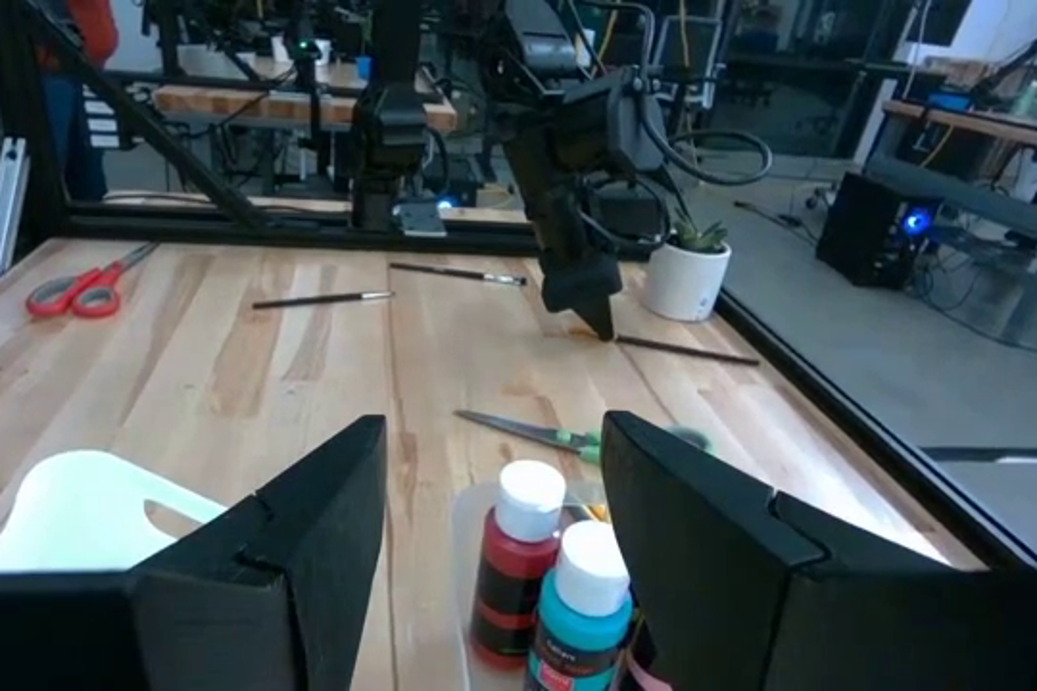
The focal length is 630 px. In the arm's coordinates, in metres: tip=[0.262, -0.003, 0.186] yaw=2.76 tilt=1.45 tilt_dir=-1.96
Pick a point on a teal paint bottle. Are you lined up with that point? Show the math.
Teal paint bottle: pixel (586, 605)
Where the gripper would land if lowered vertically: below the image
Offset right in the image ≈ 0.045 m
Offset up in the image ≈ 0.069 m
Image right, in the arm's axes = (cos(yaw), sin(yaw)) = (cos(2.76), sin(2.76)) = (-0.928, 0.372)
Image up, in the arm's axes = (-sin(yaw), cos(yaw)) = (-0.372, -0.928)
Move = offset right × image right + offset up × image up = 0.045 × (-0.928, 0.372) + 0.069 × (-0.372, -0.928) = (-0.067, -0.047) m
New position = tip + move = (0.262, -0.003) + (-0.067, -0.047) = (0.195, -0.050) m
Length of the move = √((-0.067)² + (-0.047)²) = 0.082 m
Lined up (within 0.02 m)? 0.082 ≥ 0.02, so no
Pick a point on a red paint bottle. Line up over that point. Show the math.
Red paint bottle: pixel (521, 519)
Where the gripper would land if lowered vertically: below the image
Offset right in the image ≈ 0.022 m
Offset up in the image ≈ 0.095 m
Image right, in the arm's axes = (cos(yaw), sin(yaw)) = (cos(2.76), sin(2.76)) = (-0.928, 0.372)
Image up, in the arm's axes = (-sin(yaw), cos(yaw)) = (-0.372, -0.928)
Move = offset right × image right + offset up × image up = 0.022 × (-0.928, 0.372) + 0.095 × (-0.372, -0.928) = (-0.056, -0.080) m
New position = tip + move = (0.262, -0.003) + (-0.056, -0.080) = (0.206, -0.083) m
Length of the move = √((-0.056)² + (-0.080)²) = 0.098 m
Lined up already (within 0.02 m)? 0.098 ≥ 0.02, so no
